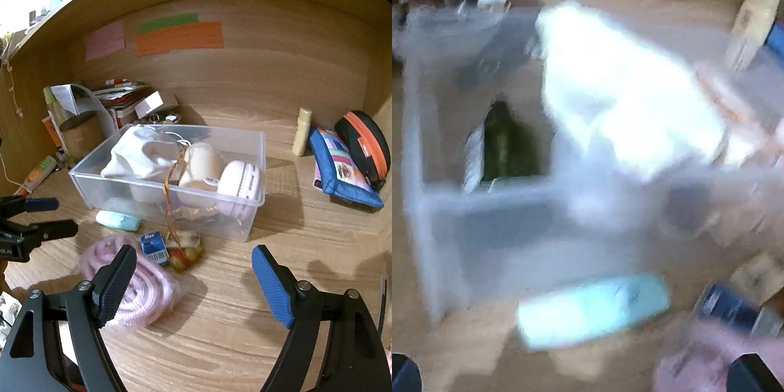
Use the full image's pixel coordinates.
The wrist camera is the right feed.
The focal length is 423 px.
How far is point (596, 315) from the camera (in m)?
0.182
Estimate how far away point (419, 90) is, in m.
0.161
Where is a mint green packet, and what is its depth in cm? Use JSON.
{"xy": [595, 310], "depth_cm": 18.2}
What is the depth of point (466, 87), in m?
0.259
